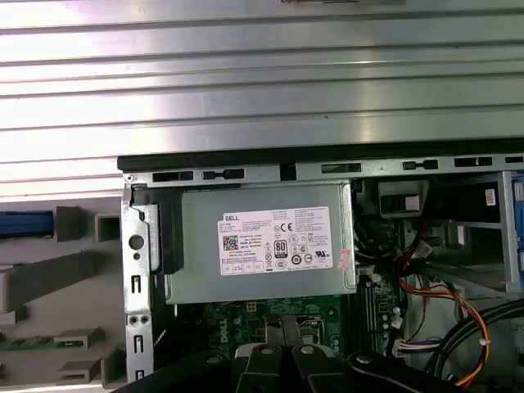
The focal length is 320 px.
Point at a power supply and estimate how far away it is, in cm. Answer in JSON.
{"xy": [262, 241], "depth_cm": 22.3}
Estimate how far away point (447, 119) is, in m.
0.39
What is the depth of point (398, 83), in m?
0.39
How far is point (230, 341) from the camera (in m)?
0.35
